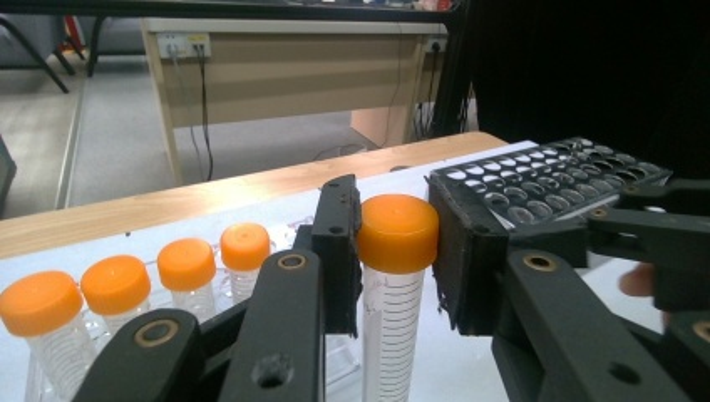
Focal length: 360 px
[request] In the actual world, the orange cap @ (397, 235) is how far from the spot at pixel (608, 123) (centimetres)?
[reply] 120.7 centimetres
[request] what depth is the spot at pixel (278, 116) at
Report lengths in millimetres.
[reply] 1574 millimetres
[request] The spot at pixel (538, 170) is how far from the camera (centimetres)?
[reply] 34.9 centimetres
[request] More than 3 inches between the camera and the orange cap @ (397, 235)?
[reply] yes
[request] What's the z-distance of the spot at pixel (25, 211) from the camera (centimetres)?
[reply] 143.6 centimetres
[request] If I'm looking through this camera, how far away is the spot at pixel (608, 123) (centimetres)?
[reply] 103.6 centimetres
